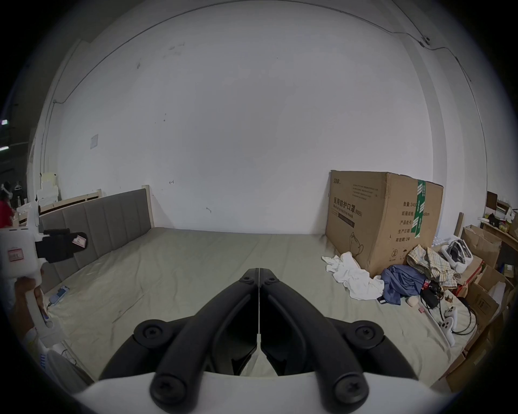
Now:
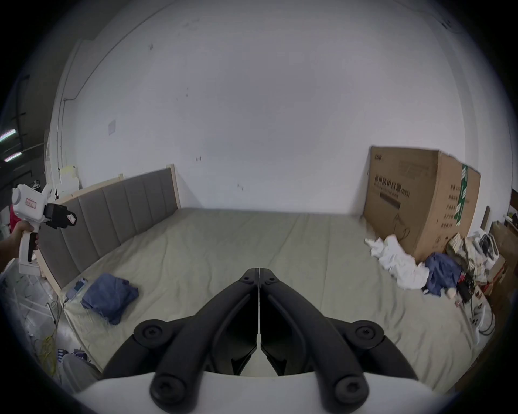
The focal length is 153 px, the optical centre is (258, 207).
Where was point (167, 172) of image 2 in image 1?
[143, 193]
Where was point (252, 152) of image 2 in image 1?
[220, 178]
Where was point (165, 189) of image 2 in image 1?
[140, 208]
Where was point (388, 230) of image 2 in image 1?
[345, 247]
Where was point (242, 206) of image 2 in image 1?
[211, 227]
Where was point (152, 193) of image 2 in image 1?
[128, 211]
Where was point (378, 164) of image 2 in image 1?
[336, 187]
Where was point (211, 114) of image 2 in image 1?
[185, 139]
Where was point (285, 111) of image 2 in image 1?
[251, 139]
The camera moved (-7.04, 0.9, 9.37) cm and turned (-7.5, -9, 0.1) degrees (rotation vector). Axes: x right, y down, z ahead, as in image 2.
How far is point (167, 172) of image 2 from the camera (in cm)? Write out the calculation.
Same point in image 1: (143, 193)
Lens distortion: too large to triangulate
Estimated depth ≈ 108.7 cm
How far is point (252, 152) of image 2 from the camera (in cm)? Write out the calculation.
Same point in image 1: (220, 178)
Lens distortion: small
Without the rotation = (220, 178) rotated by (7.5, 9, -0.1) degrees = (244, 158)
Shift in x = 244 − 252 = -8 px, too small to triangulate
Estimated depth ≈ 101.3 cm
